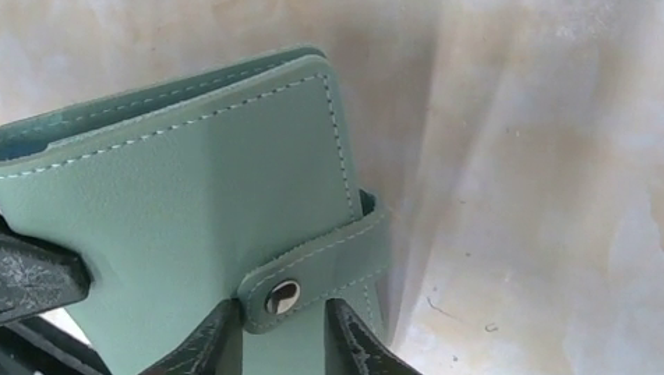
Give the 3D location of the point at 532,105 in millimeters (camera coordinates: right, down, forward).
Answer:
(47, -19, 146)

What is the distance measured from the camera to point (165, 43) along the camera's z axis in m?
0.195

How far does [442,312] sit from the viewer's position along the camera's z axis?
0.173 meters

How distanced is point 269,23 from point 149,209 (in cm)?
7.0

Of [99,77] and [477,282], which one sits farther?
[99,77]

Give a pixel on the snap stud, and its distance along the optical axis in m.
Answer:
(281,296), 0.153 m

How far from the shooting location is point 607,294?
0.149 meters

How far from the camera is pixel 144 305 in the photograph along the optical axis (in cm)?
14.7

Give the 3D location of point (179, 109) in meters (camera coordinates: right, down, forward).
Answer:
(-0.033, -0.016, 0.128)

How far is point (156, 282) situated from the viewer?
144 millimetres

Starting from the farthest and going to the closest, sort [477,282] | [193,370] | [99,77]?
[99,77] > [477,282] > [193,370]

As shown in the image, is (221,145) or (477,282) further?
(477,282)

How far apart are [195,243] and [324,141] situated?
0.128ft

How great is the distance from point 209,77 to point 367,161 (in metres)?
0.053

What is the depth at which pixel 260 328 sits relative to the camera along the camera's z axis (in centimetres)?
15.5

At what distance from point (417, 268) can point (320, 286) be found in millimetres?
33

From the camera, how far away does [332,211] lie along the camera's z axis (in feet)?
0.488

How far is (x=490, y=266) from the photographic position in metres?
0.162
